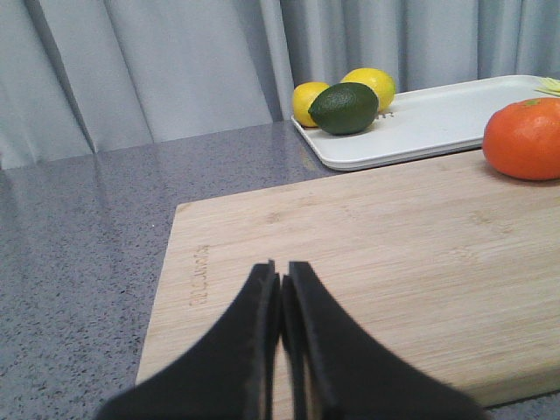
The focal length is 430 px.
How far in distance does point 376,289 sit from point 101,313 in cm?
17.0

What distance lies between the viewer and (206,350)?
0.074 metres

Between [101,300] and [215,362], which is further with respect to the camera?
[101,300]

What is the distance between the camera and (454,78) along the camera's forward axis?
72.1 centimetres

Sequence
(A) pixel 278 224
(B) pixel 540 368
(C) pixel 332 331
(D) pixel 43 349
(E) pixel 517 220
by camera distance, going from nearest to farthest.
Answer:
(C) pixel 332 331 < (B) pixel 540 368 < (D) pixel 43 349 < (E) pixel 517 220 < (A) pixel 278 224

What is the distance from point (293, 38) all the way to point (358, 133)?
22.6 cm

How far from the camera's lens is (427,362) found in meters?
0.178

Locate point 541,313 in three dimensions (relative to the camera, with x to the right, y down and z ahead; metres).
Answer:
(0.117, 0.056, 0.195)

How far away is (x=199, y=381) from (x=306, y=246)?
0.710ft

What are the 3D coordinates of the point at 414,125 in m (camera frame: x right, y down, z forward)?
(0.169, -0.082, 0.545)

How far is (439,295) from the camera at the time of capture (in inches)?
8.52

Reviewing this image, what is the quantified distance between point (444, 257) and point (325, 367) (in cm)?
19.8

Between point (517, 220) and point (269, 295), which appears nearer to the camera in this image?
point (269, 295)

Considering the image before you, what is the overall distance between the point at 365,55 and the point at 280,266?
53.2 cm

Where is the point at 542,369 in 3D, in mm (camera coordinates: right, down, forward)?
(102, 70, 168)

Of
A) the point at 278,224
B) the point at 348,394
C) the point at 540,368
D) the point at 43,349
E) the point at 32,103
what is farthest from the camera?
the point at 32,103

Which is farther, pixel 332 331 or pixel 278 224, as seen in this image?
pixel 278 224

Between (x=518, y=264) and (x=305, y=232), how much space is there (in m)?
0.128

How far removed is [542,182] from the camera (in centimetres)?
31.9

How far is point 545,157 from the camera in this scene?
0.298 meters

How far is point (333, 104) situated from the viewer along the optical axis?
51.7 centimetres

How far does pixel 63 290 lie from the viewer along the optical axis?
30.3 centimetres

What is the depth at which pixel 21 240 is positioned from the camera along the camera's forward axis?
398mm
